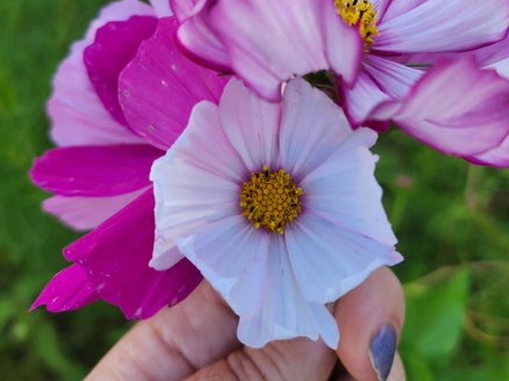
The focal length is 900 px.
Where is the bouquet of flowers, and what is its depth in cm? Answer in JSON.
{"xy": [271, 111], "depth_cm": 21.4}
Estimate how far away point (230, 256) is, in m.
0.215
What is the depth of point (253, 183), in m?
0.227
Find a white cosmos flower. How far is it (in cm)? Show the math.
Location: (273, 210)
Opposite edges: (225, 88), (333, 345)
Span in the image = √((333 - 225)² + (345 - 88)²) = 279 px
Physical span ≈ 6.6 cm
Distance = focal length · physical span / span in the image = 900 · 6.6 / 279 = 21.3 cm
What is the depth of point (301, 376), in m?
0.286
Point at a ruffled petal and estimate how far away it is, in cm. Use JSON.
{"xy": [286, 25], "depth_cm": 18.5}
